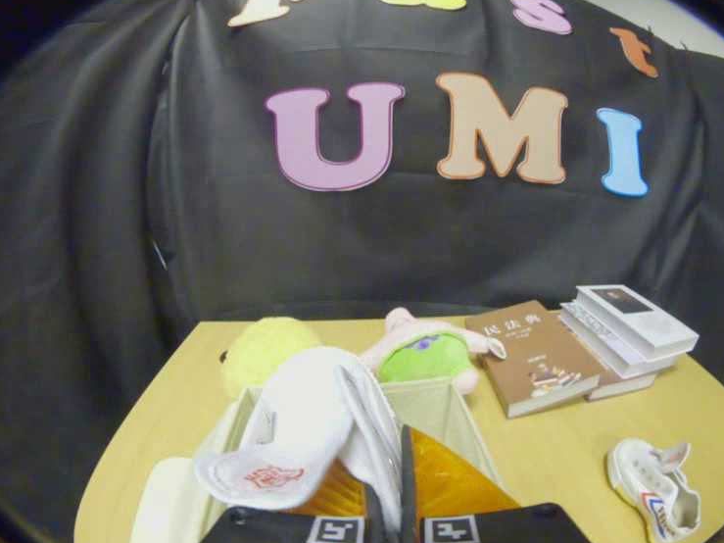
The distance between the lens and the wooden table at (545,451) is 31.4 cm.
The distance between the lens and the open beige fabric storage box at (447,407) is 26.5 cm.
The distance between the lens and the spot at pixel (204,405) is 45.1 cm.
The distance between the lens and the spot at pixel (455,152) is 70.8 cm.
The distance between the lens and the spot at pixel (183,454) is 34.3 cm.
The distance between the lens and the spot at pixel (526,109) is 63.5 cm.
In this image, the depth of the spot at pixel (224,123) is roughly 69.5 cm.
